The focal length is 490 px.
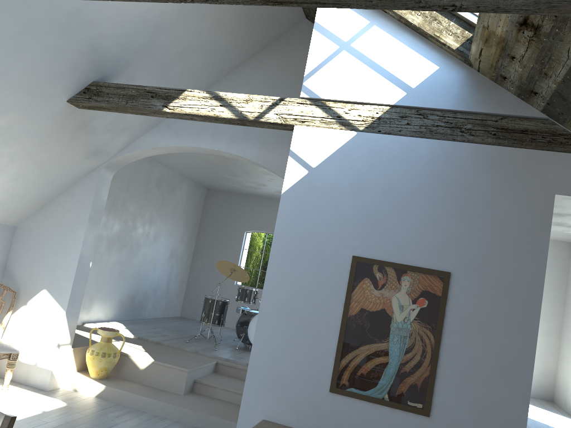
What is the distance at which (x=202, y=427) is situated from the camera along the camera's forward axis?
5499mm

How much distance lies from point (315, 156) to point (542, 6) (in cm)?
225

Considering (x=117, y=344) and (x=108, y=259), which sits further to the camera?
(x=108, y=259)

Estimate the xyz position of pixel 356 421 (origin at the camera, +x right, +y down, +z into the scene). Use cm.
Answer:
(53, 154, 366)

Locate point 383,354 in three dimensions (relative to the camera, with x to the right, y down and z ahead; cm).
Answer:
(73, 105, 368)

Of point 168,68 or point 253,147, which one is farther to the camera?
point 253,147

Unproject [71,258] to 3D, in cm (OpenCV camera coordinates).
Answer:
(-259, 54, 599)

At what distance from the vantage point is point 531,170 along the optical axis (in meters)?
3.65

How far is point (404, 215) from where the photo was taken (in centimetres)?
382

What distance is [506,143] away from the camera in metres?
3.74

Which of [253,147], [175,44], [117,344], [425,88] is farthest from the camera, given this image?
[117,344]

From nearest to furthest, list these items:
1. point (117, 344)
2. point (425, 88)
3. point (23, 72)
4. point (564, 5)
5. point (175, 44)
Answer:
point (564, 5) → point (425, 88) → point (23, 72) → point (175, 44) → point (117, 344)

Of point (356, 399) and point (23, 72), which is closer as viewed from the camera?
point (356, 399)

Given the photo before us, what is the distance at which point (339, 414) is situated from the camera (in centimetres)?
370

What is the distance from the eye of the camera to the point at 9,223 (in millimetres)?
6140

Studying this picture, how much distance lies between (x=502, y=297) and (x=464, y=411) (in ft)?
2.79

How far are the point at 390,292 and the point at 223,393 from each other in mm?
3394

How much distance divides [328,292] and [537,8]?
2451mm

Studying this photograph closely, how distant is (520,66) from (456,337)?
6.40ft

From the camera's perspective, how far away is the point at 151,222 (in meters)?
9.34

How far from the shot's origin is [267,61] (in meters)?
5.77

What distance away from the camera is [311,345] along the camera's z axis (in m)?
3.83

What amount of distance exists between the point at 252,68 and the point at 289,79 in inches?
19.1
